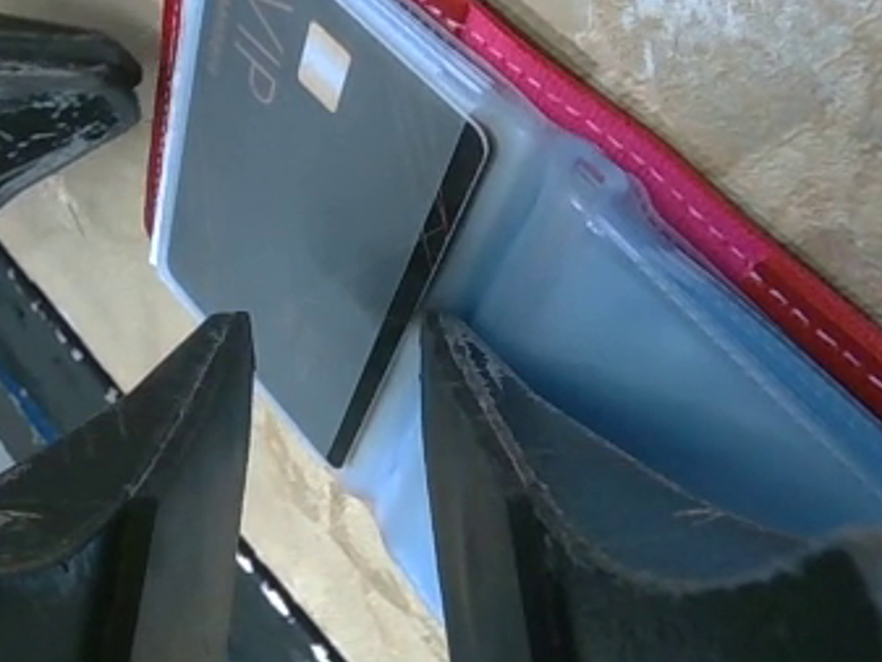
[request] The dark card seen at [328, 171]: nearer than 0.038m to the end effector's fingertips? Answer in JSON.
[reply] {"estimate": true}
